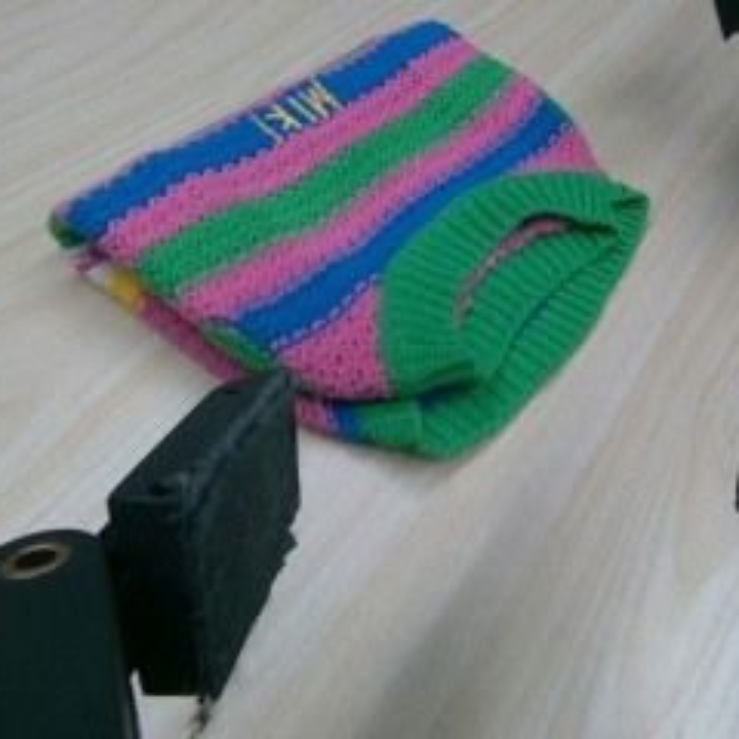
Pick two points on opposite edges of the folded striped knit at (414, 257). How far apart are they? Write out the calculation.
True size ~ 13.0 cm
Endpoints: (228, 118), (558, 366)
Apparent size = sqrt((558 - 228)**2 + (366 - 118)**2) = 413 px
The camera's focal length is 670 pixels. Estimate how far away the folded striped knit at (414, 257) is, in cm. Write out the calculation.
Distance = focal length * true size / apparent size = 670 * 13.0 / 413 = 21.1 cm
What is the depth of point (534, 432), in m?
0.192
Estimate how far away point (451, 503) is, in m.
0.175
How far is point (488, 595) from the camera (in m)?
0.161
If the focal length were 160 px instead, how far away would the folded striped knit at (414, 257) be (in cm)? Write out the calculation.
Distance = focal length * true size / apparent size = 160 * 13.0 / 413 = 5.0 cm
